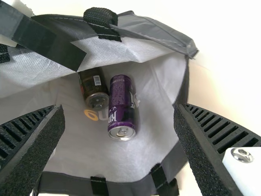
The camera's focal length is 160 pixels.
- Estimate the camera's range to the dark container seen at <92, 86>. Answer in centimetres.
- 38.6 cm
